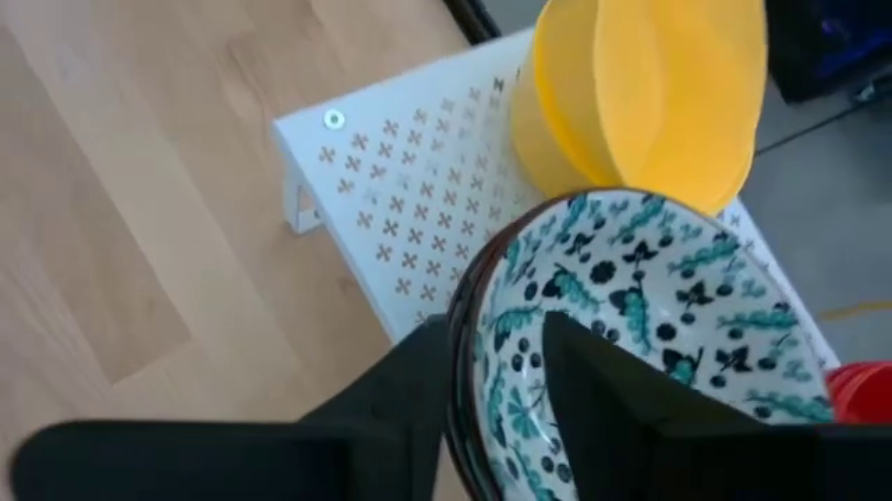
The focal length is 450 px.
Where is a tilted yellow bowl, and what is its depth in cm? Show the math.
Pixel: (641, 98)
Edge pixels: (517, 83), (760, 110)
Size in the image = √((760 - 517)² + (110 - 83)²) = 244 px
True size ≈ 11.5 cm
Distance = focal length × true size / size in the image = 450 × 11.5 / 244 = 21.2 cm
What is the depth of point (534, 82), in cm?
17.9
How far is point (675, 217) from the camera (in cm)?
15.1
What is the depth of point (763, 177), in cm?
177.5
